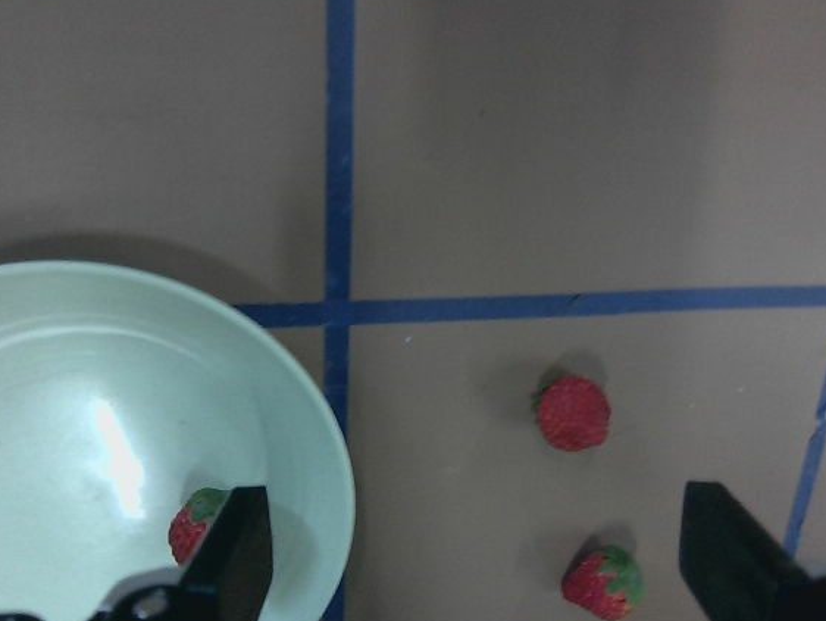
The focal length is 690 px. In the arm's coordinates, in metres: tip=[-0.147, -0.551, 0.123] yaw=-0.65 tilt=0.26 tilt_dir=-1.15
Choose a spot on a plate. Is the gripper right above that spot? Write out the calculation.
Plate: at (108, 389)
Where the gripper would land: (388, 332)
Offset right in the picture: about -0.106 m
Offset up in the picture: about -0.010 m
Picture right, in the arm's axes = (cos(yaw), sin(yaw)) = (cos(-0.65), sin(-0.65)) = (0.796, -0.605)
Picture up, in the arm's axes = (-sin(yaw), cos(yaw)) = (0.605, 0.796)
Move = offset right * picture right + offset up * picture up = -0.106 * (0.796, -0.605) + (-0.010) * (0.605, 0.796) = (-0.090, 0.056) m
Goal = tip + move = (-0.147, -0.551) + (-0.090, 0.056) = (-0.237, -0.495) m
Length of the move = sqrt((-0.090)^2 + 0.056^2) = 0.106 m
Lined up (within 0.02 m)? 0.106 >= 0.02, so no
